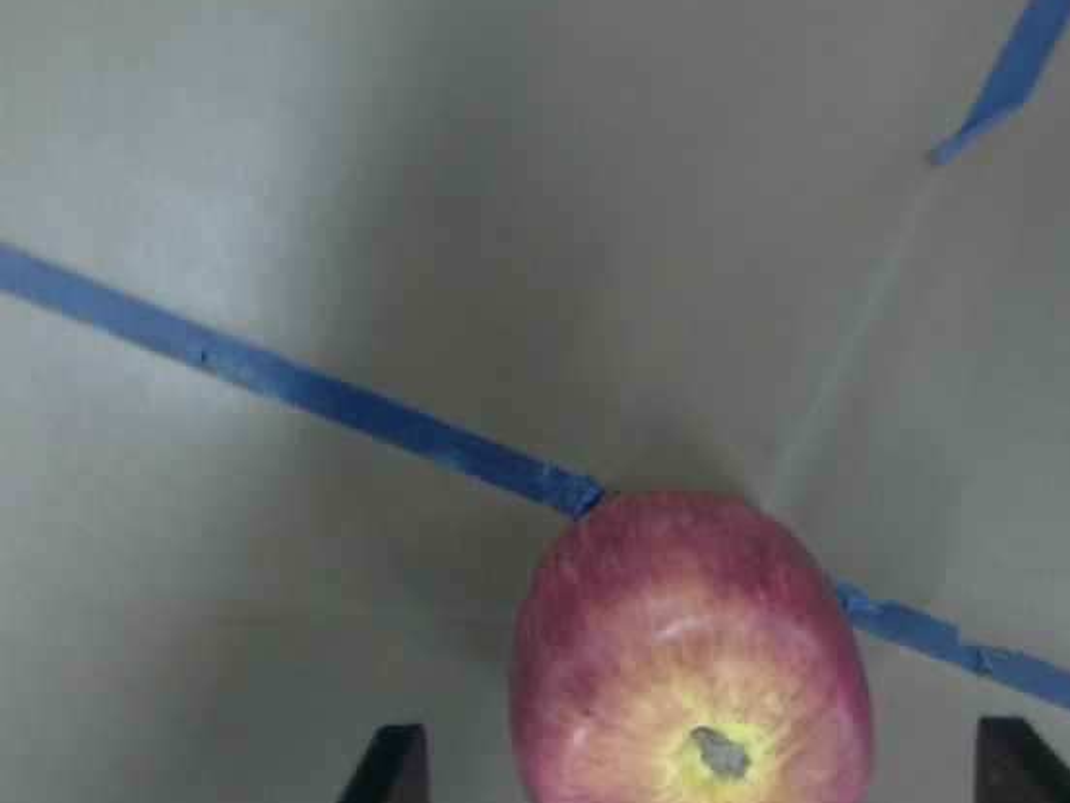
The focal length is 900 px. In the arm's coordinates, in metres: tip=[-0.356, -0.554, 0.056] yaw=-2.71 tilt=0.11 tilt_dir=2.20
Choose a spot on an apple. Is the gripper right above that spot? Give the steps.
Apple: pixel (691, 699)
Spot straight below the gripper: (695, 739)
Gap right in the picture ~ -0.001 m
Gap up in the picture ~ 0.014 m
Picture right, in the arm's axes = (cos(yaw), sin(yaw)) = (cos(-2.71), sin(-2.71)) = (-0.908, -0.418)
Picture up, in the arm's axes = (-sin(yaw), cos(yaw)) = (0.418, -0.908)
Move = gap right * picture right + gap up * picture up = -0.001 * (-0.908, -0.418) + 0.014 * (0.418, -0.908) = (0.007, -0.012) m
Target = tip + move = (-0.356, -0.554) + (0.007, -0.012) = (-0.349, -0.566) m
Distance to move = sqrt(0.007**2 + (-0.012)**2) = 0.014 m
Lined up (within 0.02 m)? 0.014 < 0.02, so yes
